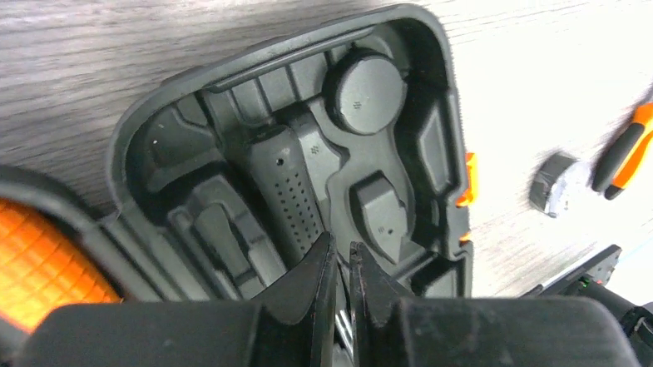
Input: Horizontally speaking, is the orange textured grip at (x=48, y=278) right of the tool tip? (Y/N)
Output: N
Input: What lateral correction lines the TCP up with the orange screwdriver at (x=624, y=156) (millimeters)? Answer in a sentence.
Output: The TCP must translate sideways to align with the orange screwdriver at (x=624, y=156), by 261 millimeters to the right.
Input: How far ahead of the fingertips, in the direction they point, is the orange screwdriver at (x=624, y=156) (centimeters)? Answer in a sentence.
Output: Along where the gripper points, the separation between its tips and the orange screwdriver at (x=624, y=156) is 16.2 centimeters.
